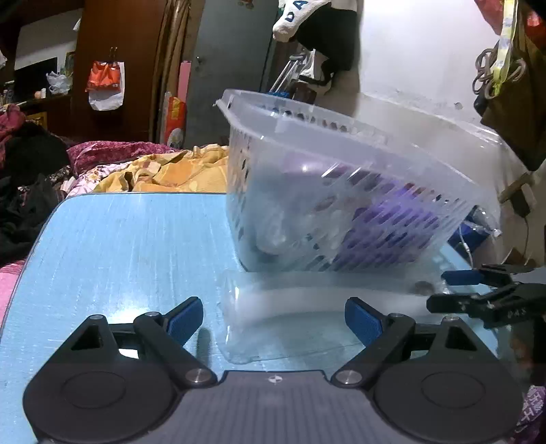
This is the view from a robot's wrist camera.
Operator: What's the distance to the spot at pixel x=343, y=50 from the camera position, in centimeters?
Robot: Somewhere near 101.2 cm.
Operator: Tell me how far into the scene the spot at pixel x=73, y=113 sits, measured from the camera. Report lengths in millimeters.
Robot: About 1496 mm.
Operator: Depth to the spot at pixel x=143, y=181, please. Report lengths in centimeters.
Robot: 66.2 cm.
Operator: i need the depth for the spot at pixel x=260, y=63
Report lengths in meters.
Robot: Maybe 2.164 m.
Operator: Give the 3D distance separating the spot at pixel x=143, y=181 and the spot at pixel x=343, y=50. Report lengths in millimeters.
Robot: Roughly 1164 mm.
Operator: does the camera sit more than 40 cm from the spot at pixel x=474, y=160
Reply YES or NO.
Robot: YES.
